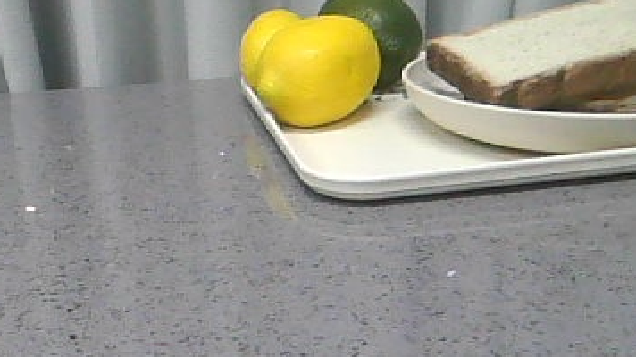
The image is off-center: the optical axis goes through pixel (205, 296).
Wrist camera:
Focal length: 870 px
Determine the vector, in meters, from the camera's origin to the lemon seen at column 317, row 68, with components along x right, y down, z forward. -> (0.064, -0.130, 0.503)
